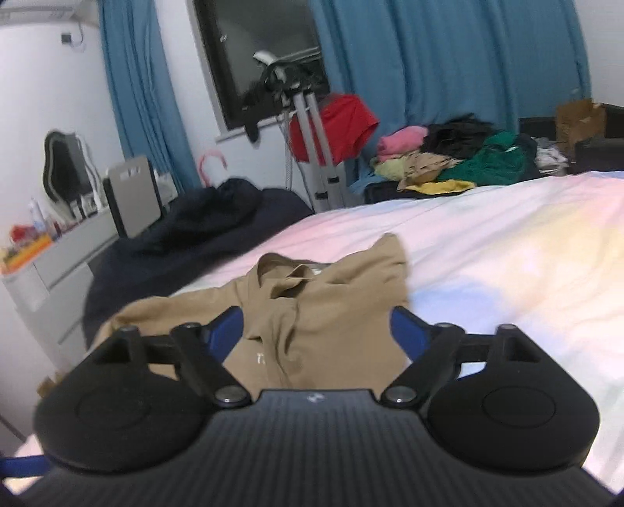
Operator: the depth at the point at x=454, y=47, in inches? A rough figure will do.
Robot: Somewhere near 44 in.
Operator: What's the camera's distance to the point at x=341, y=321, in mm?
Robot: Estimated at 274 mm.
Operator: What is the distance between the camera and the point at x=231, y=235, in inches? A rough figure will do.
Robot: Close to 20 in.
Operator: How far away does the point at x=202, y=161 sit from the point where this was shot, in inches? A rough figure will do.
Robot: The point at x=202, y=161 sits about 70 in away.
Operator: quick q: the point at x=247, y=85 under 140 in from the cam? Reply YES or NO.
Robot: YES
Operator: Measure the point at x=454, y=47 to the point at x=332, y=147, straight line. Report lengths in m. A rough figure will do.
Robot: The distance is about 0.89 m.
